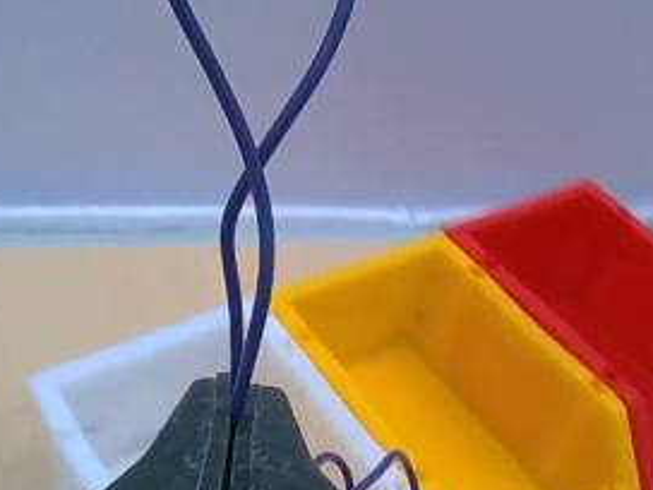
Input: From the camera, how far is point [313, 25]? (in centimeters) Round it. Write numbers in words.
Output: Fifty-five centimetres.
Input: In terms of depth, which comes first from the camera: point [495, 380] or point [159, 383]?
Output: Point [159, 383].
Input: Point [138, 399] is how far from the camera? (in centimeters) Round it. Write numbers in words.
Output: Forty-four centimetres.
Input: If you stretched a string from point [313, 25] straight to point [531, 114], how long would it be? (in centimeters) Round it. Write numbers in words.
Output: Seventeen centimetres.
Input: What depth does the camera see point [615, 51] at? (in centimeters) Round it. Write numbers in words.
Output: Sixty-one centimetres.
